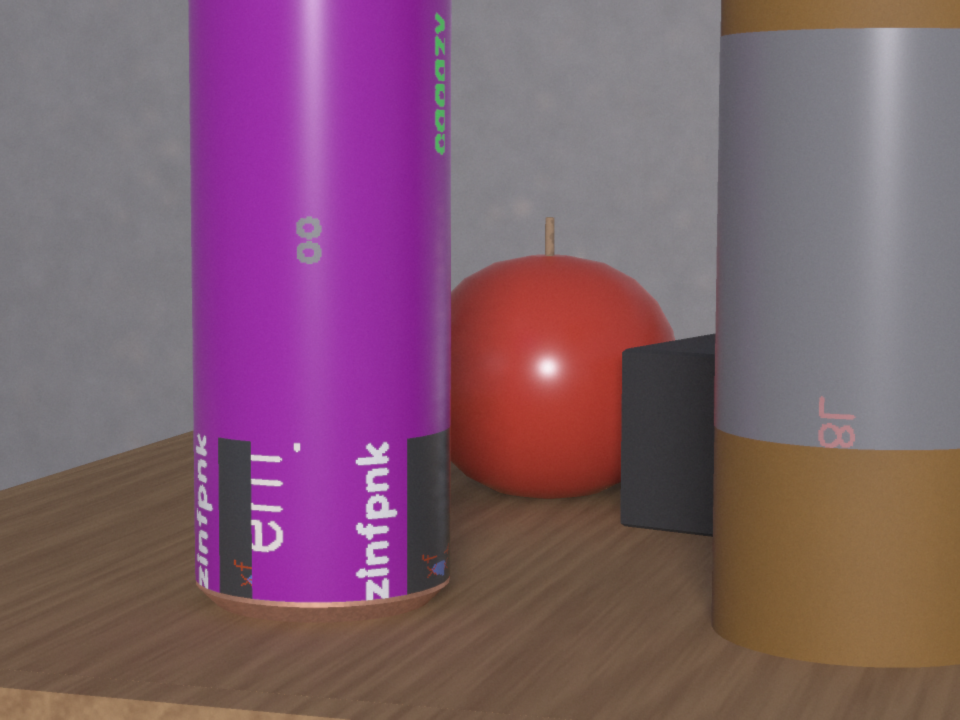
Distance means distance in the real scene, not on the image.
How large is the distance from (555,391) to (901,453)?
156mm

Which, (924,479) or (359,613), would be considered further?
(359,613)

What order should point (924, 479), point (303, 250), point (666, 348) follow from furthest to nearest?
point (666, 348)
point (303, 250)
point (924, 479)

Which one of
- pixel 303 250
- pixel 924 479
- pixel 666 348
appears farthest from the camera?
pixel 666 348

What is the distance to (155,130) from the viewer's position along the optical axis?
3706mm

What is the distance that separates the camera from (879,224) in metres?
0.360

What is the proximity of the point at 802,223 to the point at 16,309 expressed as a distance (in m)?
3.596

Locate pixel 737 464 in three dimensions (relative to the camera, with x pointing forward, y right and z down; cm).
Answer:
(38.2, 4.9, 2.0)

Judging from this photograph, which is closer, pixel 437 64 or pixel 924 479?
pixel 924 479

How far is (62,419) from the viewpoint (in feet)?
12.560

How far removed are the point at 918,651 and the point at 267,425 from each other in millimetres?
130

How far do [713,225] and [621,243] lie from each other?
16.2cm

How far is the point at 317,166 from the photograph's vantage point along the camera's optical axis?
0.388m

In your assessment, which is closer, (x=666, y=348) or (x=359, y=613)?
(x=359, y=613)

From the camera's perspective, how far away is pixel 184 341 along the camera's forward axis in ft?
12.240

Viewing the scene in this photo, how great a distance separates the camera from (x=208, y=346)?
1.320 feet

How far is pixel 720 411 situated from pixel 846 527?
0.118 ft

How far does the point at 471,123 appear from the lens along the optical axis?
11.527 ft

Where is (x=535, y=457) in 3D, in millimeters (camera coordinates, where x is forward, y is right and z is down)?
(515, 14, 25)

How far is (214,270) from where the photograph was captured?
0.398 metres

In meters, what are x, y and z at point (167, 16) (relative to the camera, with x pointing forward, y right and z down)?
(3.676, -0.568, -0.624)

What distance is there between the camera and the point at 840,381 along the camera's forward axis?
1.196 feet

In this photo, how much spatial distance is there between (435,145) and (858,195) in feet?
0.288
